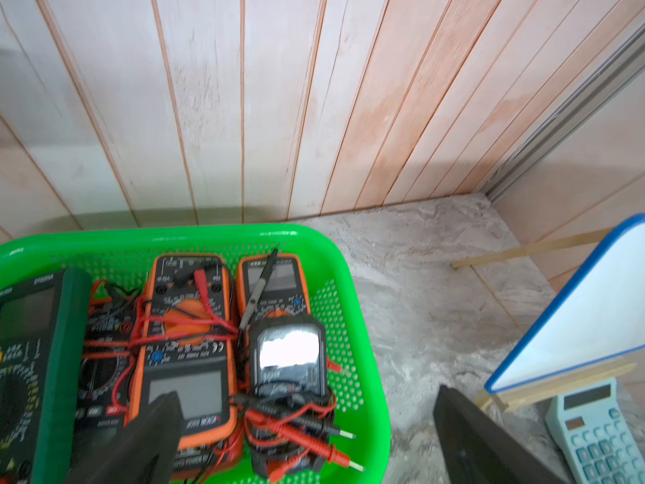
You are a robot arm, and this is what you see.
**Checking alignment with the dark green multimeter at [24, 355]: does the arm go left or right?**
Left.

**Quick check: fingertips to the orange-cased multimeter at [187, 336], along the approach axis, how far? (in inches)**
Around 4.8 in.

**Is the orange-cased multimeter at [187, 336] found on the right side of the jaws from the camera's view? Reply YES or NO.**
NO.

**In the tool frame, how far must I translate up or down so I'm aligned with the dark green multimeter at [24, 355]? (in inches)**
Down by 3.3 in.

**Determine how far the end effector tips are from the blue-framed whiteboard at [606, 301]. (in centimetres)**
Around 30.4 cm.

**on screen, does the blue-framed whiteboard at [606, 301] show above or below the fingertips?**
Above.

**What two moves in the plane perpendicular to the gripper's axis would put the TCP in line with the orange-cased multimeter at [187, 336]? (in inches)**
Left by 4.3 in, down by 3.5 in.

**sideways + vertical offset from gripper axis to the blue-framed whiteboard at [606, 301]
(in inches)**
Right by 10.5 in, down by 2.4 in.

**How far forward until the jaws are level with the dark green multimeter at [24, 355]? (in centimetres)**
Around 9.7 cm.

